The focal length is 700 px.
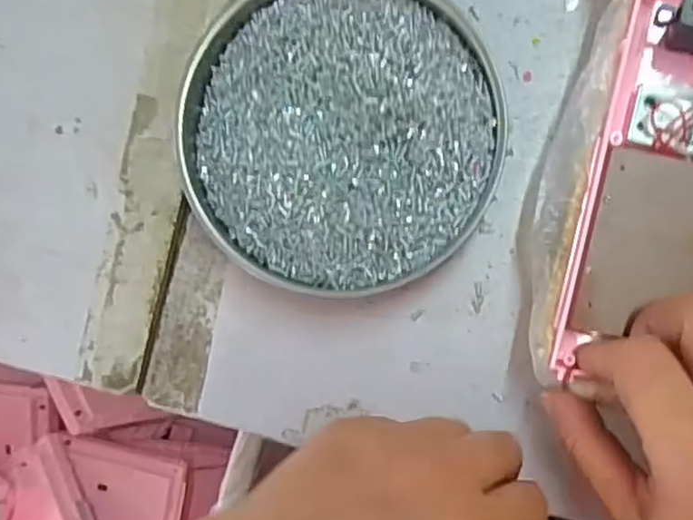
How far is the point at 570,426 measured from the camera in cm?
25.8

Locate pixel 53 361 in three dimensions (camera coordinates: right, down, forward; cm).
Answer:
(-13.1, 4.8, 33.6)

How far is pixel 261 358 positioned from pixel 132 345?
2.26 inches

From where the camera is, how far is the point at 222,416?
329 mm

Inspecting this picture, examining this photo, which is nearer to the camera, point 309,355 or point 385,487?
point 385,487

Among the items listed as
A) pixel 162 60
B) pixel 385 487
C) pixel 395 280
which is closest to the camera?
pixel 385 487

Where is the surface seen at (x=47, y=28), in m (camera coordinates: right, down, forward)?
(-0.132, -0.101, 0.353)

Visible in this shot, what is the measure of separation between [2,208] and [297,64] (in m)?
0.151

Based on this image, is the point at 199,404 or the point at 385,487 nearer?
the point at 385,487

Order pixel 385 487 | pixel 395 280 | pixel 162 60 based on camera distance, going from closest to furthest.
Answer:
pixel 385 487 < pixel 395 280 < pixel 162 60

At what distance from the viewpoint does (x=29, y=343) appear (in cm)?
34.2

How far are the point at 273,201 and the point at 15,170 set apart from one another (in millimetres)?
123

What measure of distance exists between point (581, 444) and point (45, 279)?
0.248 meters

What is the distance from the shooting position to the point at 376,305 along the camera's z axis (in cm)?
31.9

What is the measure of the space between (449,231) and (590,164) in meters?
0.065

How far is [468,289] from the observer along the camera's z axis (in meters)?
0.312

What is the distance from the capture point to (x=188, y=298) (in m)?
0.336

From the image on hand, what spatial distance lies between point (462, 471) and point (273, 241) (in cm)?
13.2

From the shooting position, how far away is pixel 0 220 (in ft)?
1.144

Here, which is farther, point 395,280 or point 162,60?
point 162,60

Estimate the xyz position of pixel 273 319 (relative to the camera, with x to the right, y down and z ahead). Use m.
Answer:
(-0.032, 0.029, 0.328)

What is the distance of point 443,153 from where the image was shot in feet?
1.007

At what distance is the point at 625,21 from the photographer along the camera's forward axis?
0.895 ft
